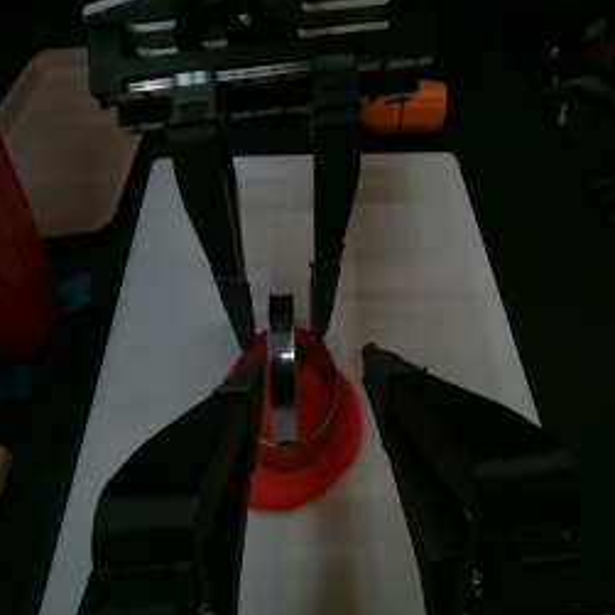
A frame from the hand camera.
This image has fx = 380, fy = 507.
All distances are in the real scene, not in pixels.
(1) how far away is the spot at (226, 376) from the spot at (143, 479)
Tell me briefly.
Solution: Somewhere around 160 millimetres.
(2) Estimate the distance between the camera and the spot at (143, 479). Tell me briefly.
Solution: Depth: 76 millimetres.
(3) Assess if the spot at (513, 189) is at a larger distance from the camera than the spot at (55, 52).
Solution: No.
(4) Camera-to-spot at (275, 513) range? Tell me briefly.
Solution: I'd say 198 millimetres.
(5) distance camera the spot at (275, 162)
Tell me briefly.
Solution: Maybe 331 millimetres.
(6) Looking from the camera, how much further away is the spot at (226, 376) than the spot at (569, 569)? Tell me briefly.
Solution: Something like 168 millimetres.
